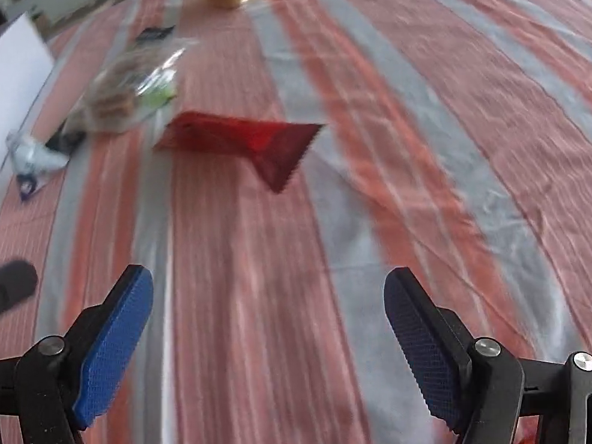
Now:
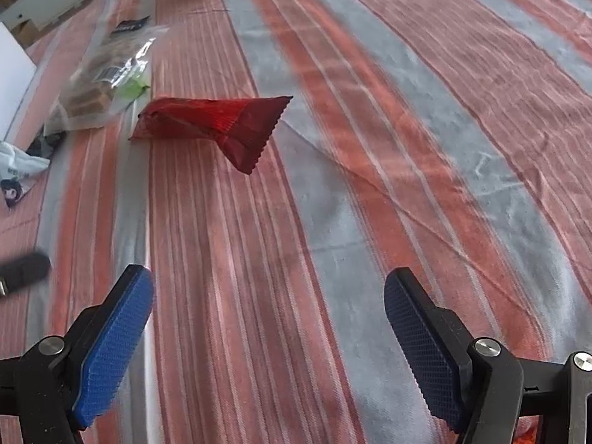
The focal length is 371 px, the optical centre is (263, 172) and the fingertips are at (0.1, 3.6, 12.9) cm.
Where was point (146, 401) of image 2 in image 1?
[162, 402]
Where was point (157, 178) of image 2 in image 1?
[181, 188]
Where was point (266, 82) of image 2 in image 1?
[292, 105]
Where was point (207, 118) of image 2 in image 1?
[241, 137]
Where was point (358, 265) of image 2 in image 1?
[374, 285]
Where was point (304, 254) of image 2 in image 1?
[324, 272]
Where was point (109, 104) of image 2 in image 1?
[134, 110]
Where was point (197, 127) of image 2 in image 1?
[232, 145]
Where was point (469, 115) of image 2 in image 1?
[482, 155]
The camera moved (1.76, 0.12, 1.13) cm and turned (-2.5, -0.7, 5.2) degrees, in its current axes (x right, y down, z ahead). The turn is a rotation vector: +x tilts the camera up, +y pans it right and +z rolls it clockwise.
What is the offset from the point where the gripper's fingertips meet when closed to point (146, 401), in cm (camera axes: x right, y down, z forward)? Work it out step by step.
Match in image 1: (162, 402)
Lens distortion: too large to triangulate
Depth by eye: about 14.4 cm
Right of the camera: about -5.5 cm
Down from the camera: about 10.8 cm
Offset = (right, down, depth) - fingertips = (-5.5, 10.8, 14.4) - (0.1, 3.6, 12.9) = (-5.6, 7.2, 1.5) cm
Between the fingers? no
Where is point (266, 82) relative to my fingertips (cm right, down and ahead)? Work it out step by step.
Match in image 1: (292, 105)
Lens distortion: small
Without the rotation = (292, 105) rotated by (2.5, 0.7, -5.2) degrees = (290, 85)
Shift in x = 290 - 266 = 24 px
Pixels from centre = 290 - 263 = 27 px
Depth = (focal length * move right - pixels from centre * move ahead) / shift = (371 * 1.76 - 27 * 1.13) / 24 = (652.96 - 30.51) / 24 = 622.45 / 24 = 25.9 cm
Right of the camera = (x - centre x) * depth / focal length = (266 - 263) * 25.9 / 371 = 0.2 cm
Down from the camera = (y - centre y) * depth / focal length = (82 - 172) * 25.9 / 371 = -6.3 cm
Offset = (right, down, depth) - fingertips = (0.2, -6.3, 25.9) - (0.1, 3.6, 12.9) = (0.1, -9.9, 13.0) cm
Between the fingers? no
